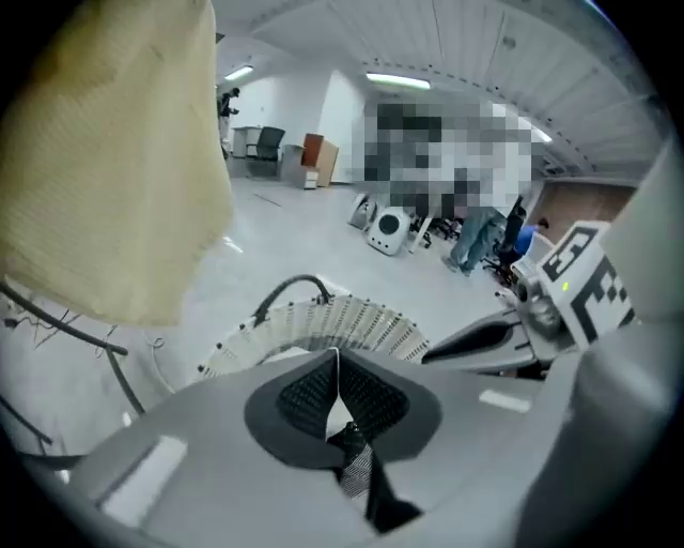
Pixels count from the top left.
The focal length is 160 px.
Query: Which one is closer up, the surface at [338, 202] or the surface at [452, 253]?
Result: surface at [452, 253]
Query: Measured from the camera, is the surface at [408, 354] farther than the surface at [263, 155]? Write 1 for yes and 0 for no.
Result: 0
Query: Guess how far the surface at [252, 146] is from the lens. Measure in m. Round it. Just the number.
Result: 2.4
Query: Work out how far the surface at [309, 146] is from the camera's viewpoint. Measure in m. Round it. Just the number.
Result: 2.6
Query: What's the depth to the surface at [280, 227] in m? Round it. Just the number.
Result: 1.4
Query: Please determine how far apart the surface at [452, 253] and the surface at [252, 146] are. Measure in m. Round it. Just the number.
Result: 3.7
